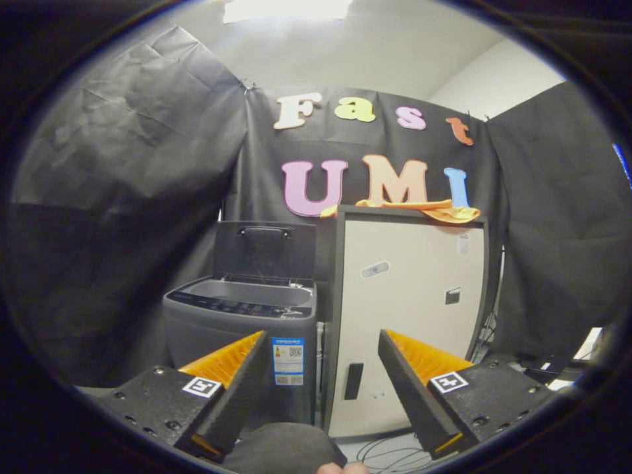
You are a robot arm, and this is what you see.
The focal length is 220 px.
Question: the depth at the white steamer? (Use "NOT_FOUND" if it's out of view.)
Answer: NOT_FOUND

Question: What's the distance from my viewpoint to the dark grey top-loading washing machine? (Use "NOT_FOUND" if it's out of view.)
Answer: Approx. 35 centimetres

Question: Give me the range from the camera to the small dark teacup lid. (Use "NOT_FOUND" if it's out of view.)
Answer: NOT_FOUND

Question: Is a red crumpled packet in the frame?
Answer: Nope

